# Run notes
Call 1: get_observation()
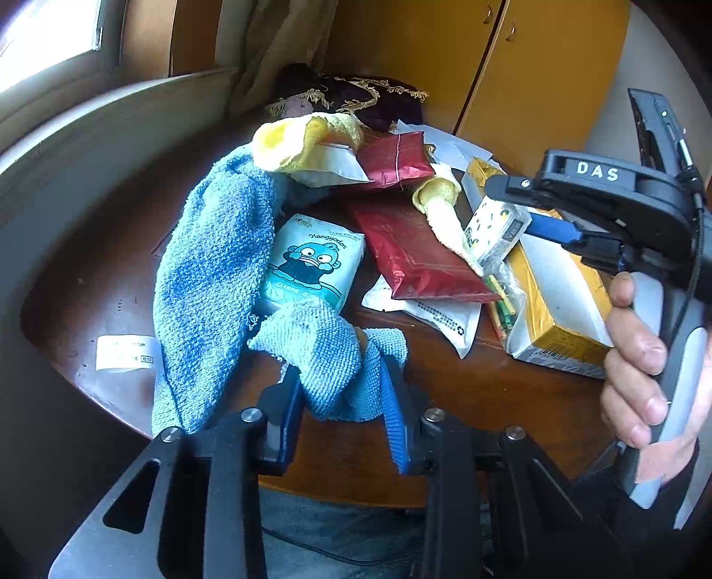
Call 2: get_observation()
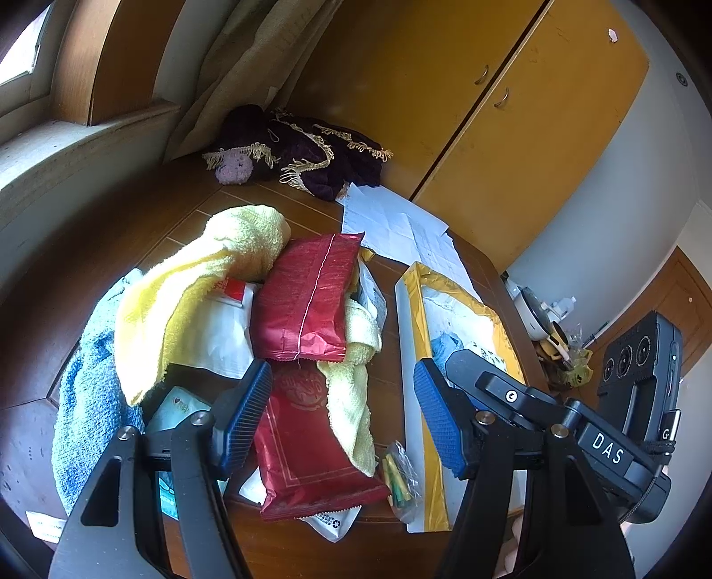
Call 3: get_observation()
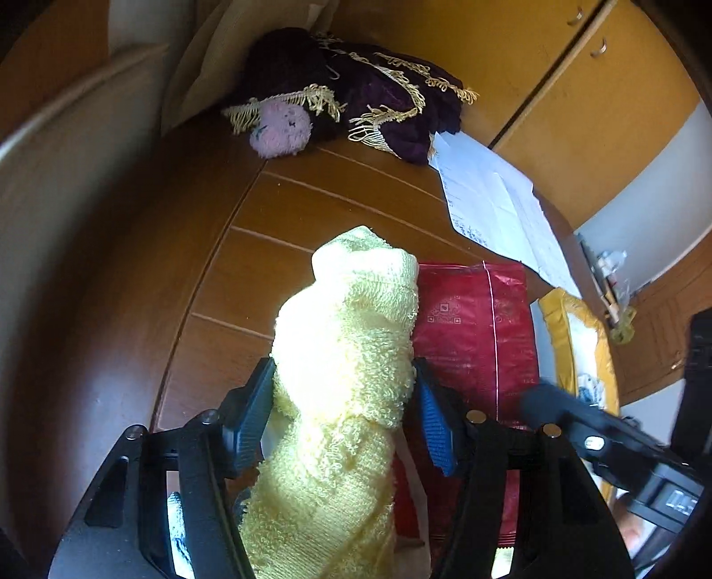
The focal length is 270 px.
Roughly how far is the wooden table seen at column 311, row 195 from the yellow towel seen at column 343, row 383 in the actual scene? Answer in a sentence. The wooden table seen at column 311, row 195 and the yellow towel seen at column 343, row 383 sit about 15.8 centimetres from each other.
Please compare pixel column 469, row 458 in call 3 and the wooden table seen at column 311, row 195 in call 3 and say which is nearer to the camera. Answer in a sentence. From the camera's viewpoint, the closer of pixel column 469, row 458 in call 3 and the wooden table seen at column 311, row 195 in call 3 is pixel column 469, row 458 in call 3.
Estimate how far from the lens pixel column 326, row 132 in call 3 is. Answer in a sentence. The z-distance from the camera to pixel column 326, row 132 in call 3 is 23.3 centimetres.
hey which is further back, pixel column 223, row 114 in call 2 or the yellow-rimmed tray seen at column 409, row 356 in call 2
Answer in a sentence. Between pixel column 223, row 114 in call 2 and the yellow-rimmed tray seen at column 409, row 356 in call 2, the object deeper in the scene is pixel column 223, row 114 in call 2.
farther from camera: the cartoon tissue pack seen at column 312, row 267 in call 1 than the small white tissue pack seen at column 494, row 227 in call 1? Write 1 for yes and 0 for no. 0
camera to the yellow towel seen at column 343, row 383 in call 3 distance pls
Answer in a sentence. The yellow towel seen at column 343, row 383 in call 3 appears at a camera distance of 7.9 centimetres.
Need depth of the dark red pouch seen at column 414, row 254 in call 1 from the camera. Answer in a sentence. The distance from the camera to the dark red pouch seen at column 414, row 254 in call 1 is 16.0 centimetres.
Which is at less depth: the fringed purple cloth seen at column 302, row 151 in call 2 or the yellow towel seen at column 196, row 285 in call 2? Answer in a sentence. The nearer to the camera, of the fringed purple cloth seen at column 302, row 151 in call 2 and the yellow towel seen at column 196, row 285 in call 2, is the yellow towel.
